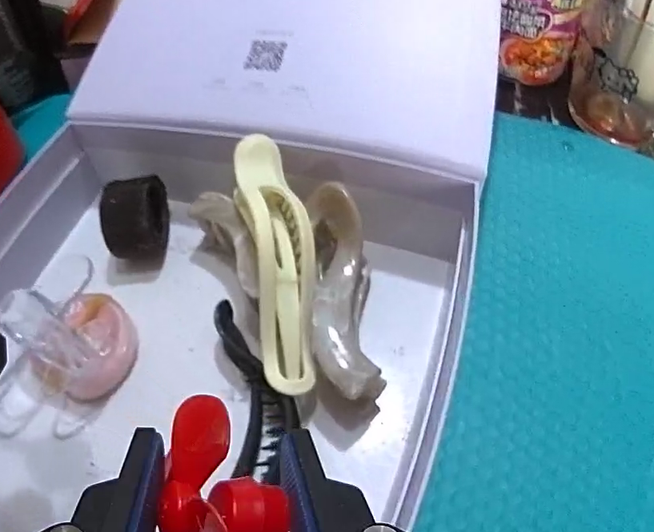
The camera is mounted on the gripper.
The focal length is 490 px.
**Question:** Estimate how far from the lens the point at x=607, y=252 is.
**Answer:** I'd say 24.3 centimeters.

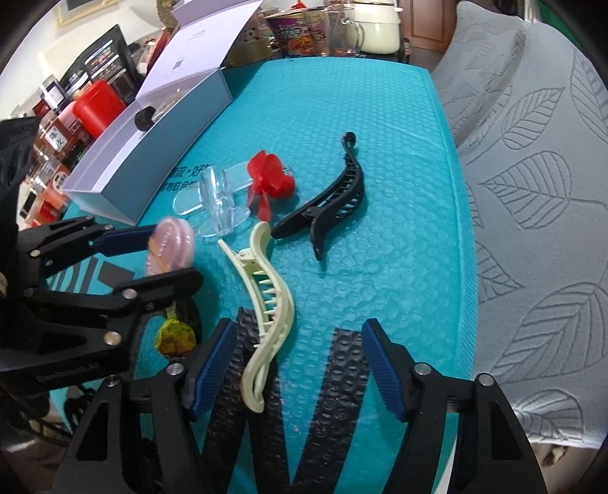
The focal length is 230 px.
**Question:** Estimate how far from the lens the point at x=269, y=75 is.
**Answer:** I'd say 27.0 centimeters.

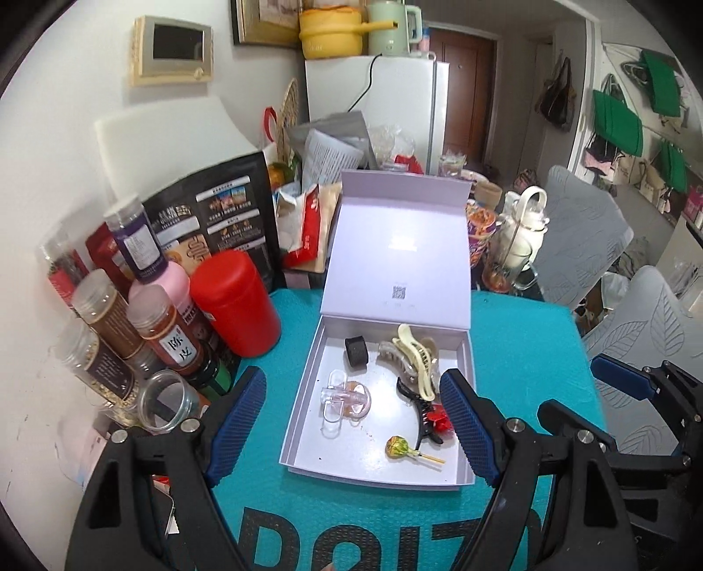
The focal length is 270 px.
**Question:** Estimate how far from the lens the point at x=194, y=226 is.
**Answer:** I'd say 35.0 centimeters.

